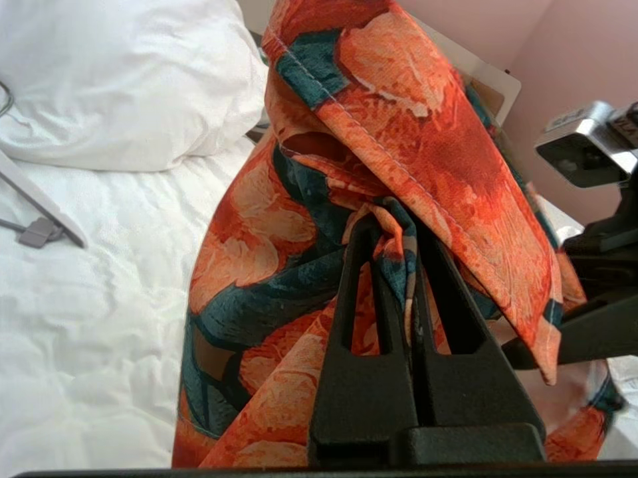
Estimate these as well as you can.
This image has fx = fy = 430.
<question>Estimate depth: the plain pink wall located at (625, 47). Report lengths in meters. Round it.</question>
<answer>2.24</answer>
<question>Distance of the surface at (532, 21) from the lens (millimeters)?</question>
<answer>2676</answer>
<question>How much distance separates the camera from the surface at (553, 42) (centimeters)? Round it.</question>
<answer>260</answer>
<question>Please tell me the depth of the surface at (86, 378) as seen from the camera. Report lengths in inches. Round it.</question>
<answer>20</answer>
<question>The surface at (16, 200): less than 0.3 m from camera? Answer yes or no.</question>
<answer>No</answer>
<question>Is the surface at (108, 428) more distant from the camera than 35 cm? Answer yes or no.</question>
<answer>Yes</answer>
